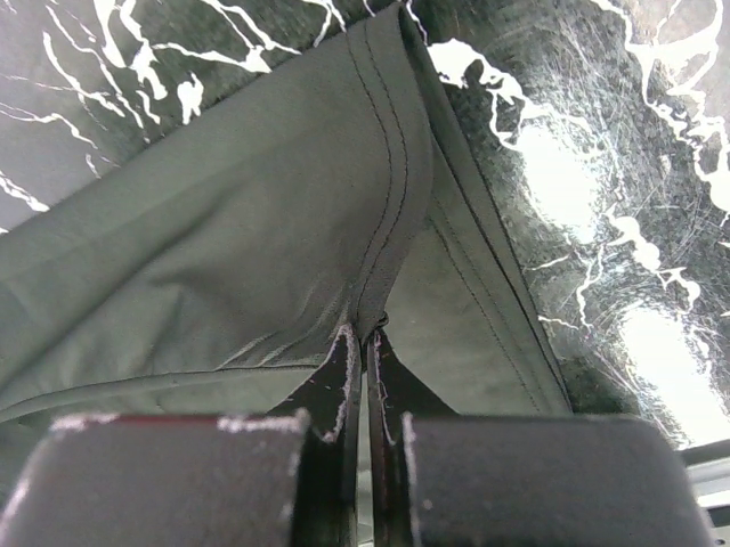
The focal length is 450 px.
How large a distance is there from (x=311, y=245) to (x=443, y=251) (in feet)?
0.200

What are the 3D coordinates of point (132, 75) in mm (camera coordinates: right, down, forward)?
(-99, -85, 185)

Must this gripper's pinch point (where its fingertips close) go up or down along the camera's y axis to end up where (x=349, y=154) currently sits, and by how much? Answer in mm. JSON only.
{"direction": "up", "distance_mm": 70}

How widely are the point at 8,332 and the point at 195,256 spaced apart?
164 millimetres

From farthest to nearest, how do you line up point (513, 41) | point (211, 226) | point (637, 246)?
point (211, 226), point (637, 246), point (513, 41)

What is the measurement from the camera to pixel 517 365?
0.738ft

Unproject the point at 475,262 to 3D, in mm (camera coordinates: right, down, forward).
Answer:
(47, -7, 198)

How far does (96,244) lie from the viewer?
9.26 inches

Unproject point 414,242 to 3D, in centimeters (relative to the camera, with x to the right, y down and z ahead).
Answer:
(2.0, -1.6, 19.7)

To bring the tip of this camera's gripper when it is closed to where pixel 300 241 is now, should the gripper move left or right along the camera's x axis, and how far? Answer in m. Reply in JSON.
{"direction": "left", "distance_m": 0.031}

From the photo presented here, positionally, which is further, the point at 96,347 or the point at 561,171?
the point at 96,347

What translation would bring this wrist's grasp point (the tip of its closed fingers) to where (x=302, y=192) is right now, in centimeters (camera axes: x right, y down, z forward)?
(-2.8, -5.7, 4.7)

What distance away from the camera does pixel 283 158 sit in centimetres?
19.0

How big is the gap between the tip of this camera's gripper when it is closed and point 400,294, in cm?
7.0

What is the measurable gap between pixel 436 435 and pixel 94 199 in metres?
0.242

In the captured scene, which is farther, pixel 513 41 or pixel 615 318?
pixel 615 318

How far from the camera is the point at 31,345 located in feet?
0.953

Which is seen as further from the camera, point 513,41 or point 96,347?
point 96,347

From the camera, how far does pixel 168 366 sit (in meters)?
0.276

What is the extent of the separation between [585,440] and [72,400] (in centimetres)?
36.7

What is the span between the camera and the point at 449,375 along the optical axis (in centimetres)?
23.8

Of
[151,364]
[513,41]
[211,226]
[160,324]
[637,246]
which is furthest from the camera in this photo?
[151,364]

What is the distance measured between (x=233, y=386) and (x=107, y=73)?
182 millimetres

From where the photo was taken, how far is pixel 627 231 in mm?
179

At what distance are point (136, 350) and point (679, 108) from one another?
29.6 cm

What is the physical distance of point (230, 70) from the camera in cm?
17.6

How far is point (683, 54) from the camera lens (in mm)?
145
